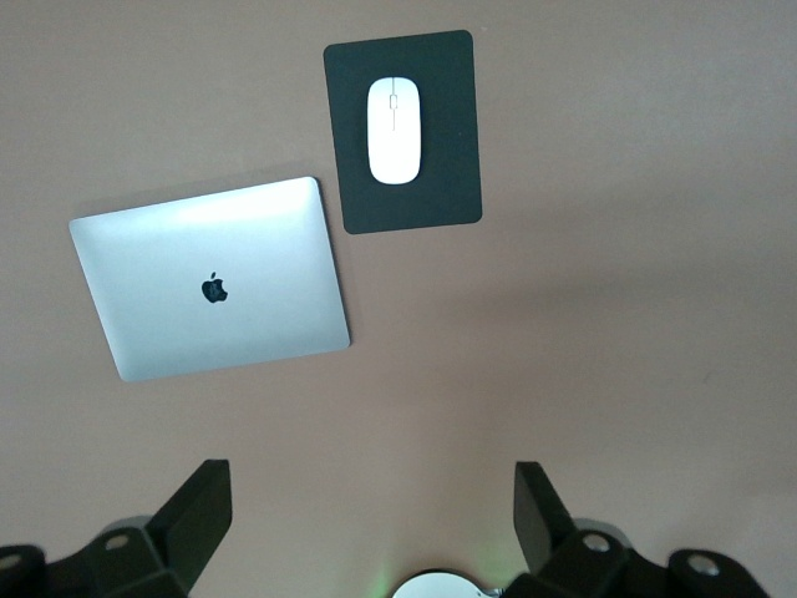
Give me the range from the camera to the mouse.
Around 52.4 centimeters.

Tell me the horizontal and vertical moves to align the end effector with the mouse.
Right 0.2 centimeters and up 21.9 centimeters.

